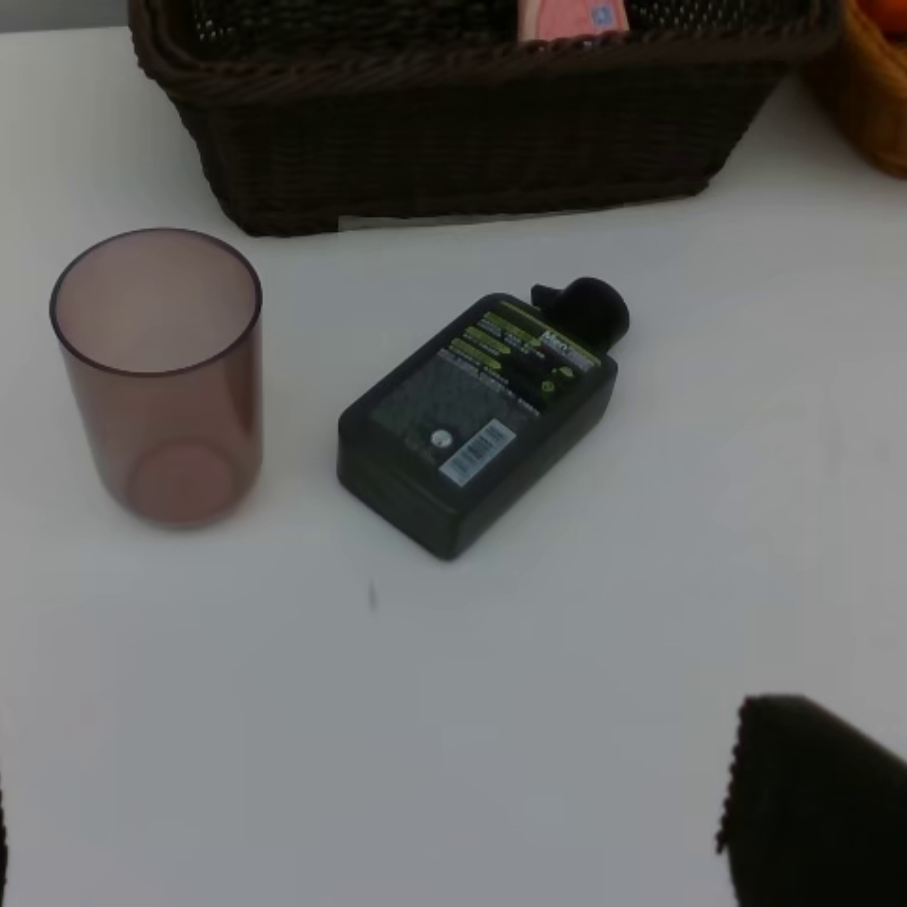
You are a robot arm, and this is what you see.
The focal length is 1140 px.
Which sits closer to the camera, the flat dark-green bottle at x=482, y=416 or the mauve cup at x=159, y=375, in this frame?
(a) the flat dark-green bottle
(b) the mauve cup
(b) the mauve cup
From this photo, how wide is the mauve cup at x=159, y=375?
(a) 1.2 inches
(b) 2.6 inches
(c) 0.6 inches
(b) 2.6 inches
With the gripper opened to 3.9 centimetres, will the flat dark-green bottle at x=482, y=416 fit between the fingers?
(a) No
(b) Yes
(a) No
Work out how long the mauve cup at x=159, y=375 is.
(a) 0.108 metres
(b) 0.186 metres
(a) 0.108 metres
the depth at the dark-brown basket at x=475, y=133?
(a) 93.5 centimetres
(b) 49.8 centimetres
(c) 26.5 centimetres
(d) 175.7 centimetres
(b) 49.8 centimetres
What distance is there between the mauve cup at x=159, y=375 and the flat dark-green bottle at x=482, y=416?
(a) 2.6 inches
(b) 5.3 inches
(b) 5.3 inches
